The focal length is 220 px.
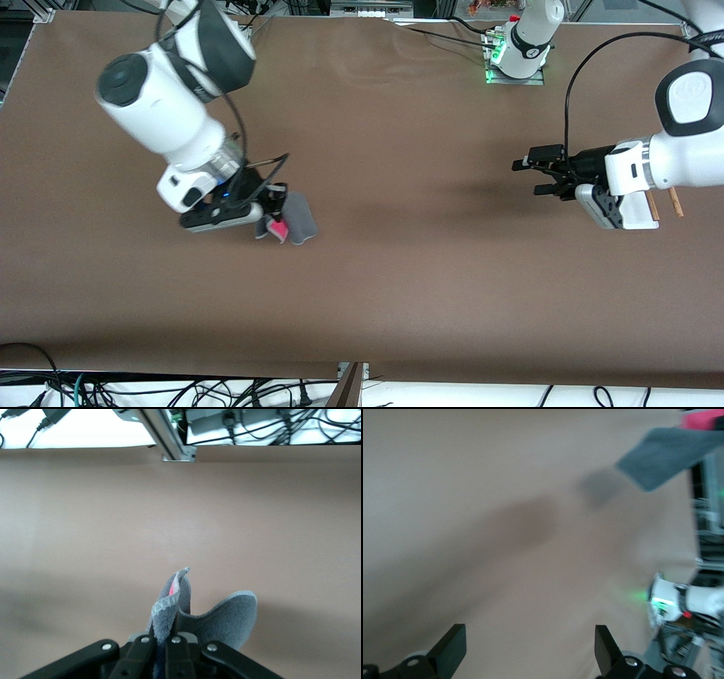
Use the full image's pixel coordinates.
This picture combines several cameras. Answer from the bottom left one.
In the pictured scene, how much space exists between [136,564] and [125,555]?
3.8cm

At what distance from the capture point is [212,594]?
50.1cm

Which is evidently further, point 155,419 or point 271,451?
point 271,451

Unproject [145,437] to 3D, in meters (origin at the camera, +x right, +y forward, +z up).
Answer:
(-0.098, 0.582, 0.287)

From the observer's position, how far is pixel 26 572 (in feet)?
2.133

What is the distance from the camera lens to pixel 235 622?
0.551 ft

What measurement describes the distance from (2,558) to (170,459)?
613 mm

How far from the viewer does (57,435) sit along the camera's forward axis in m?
0.666

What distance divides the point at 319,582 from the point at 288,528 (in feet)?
0.425

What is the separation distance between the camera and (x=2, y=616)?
66.0cm

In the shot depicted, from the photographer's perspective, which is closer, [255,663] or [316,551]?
[255,663]

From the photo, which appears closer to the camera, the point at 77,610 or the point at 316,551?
the point at 316,551

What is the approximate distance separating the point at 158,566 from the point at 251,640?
268 mm

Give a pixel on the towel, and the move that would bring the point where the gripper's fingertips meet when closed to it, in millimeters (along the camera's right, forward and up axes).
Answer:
(226, 617), offset (44, 3, 4)

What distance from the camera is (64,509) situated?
0.634m

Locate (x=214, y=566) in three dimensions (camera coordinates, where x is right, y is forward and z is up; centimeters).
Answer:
(7.5, 50.5, -5.1)

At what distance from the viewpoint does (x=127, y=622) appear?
1.800 ft

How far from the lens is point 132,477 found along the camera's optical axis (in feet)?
1.914
